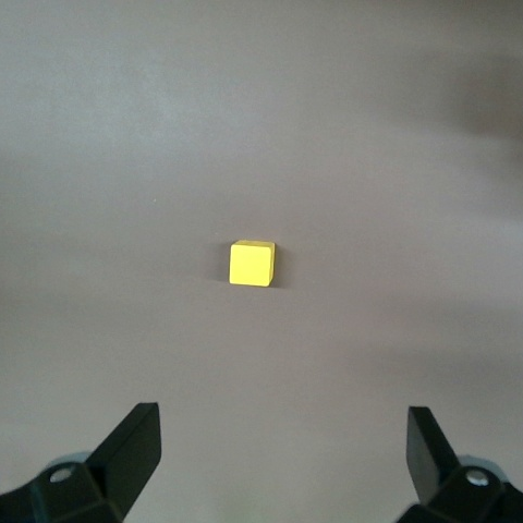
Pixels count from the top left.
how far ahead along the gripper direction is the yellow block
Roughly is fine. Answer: 354 millimetres
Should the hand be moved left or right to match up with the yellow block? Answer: Left
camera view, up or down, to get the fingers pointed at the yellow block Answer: Up
